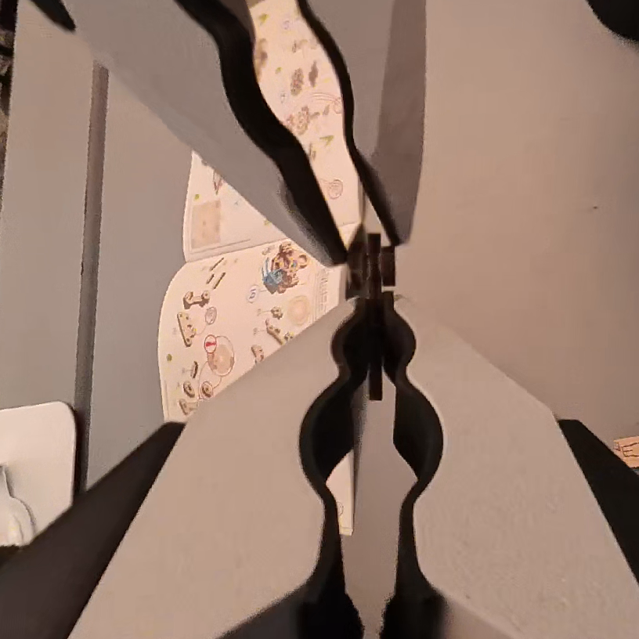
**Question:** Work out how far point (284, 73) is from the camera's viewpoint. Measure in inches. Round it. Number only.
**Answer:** 15

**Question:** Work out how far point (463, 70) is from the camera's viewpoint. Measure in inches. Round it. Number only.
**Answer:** 11

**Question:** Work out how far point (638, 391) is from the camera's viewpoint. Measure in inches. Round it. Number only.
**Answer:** 8

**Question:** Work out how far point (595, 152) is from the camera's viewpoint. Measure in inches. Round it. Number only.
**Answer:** 9

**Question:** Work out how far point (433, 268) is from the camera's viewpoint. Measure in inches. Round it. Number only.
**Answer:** 11

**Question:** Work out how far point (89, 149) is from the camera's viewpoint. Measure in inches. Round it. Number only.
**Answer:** 21

